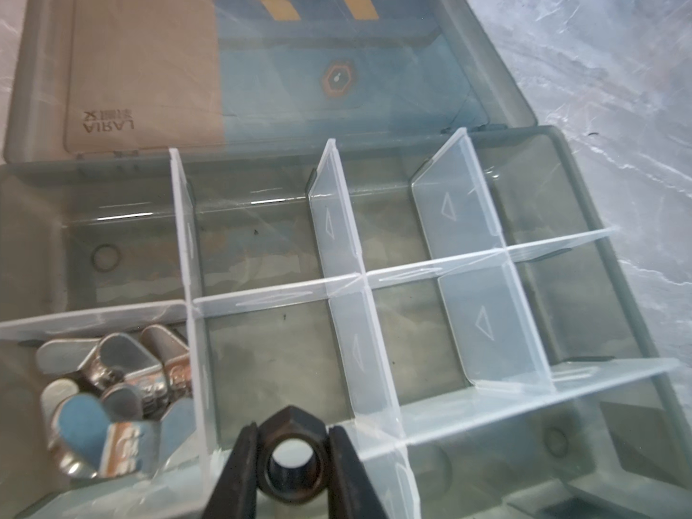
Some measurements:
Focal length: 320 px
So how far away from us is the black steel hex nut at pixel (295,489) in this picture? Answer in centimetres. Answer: around 6.9 centimetres
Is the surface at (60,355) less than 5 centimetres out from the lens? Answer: nope
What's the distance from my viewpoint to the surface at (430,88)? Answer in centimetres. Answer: around 26.2 centimetres
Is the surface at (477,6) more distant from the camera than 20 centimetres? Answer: yep
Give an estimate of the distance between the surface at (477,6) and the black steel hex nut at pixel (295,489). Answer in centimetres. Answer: around 37.6 centimetres
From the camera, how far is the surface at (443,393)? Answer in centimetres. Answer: around 19.5 centimetres
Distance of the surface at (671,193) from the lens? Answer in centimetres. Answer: around 31.2 centimetres
